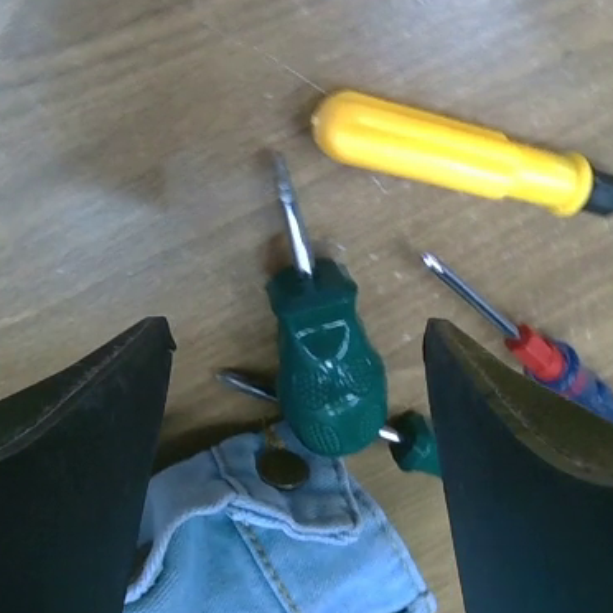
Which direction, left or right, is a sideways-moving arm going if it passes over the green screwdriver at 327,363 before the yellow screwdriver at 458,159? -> Right.
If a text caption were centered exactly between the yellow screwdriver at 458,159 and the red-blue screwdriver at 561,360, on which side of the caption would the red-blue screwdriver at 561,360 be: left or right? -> Right.
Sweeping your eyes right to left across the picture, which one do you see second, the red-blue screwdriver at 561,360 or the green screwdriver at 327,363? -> The green screwdriver.
